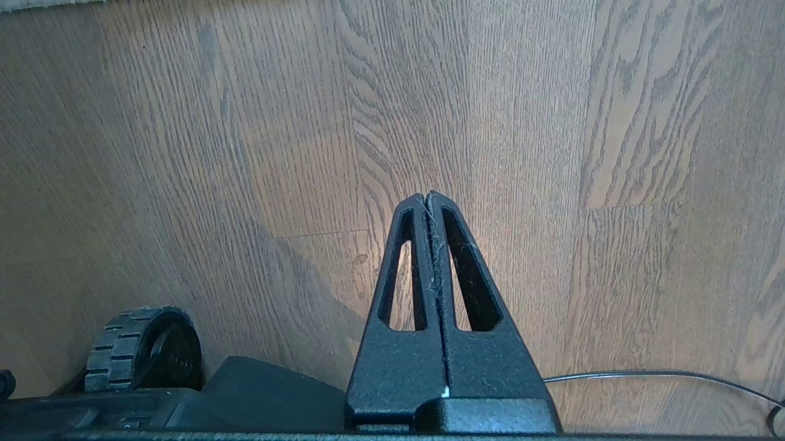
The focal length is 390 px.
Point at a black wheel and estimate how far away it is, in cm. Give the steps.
Position in the image: (145, 354)
Endpoints: (92, 350), (199, 347)
Size in pixels = √((199 - 92)² + (350 - 347)²) = 107 px
Actual size ≈ 12.2 cm
Depth = focal length × actual size / size in pixels = 390 × 12.2 / 107 = 44.5 cm
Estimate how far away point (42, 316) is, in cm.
53.8
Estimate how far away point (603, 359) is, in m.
0.55
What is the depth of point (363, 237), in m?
0.48
